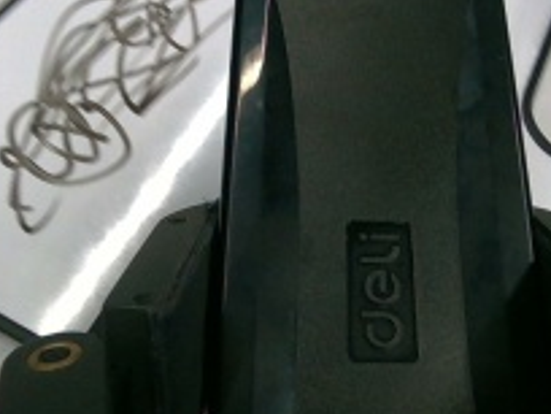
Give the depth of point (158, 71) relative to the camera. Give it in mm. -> 184 mm, roughly.
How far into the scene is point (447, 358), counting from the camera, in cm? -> It's roughly 7.3 cm from the lens.
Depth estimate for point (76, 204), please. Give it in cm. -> Approximately 16.2 cm.
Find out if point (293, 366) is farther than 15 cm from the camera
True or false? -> false
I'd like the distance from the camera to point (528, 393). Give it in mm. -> Roughly 72 mm from the viewpoint.
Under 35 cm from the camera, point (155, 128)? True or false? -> true
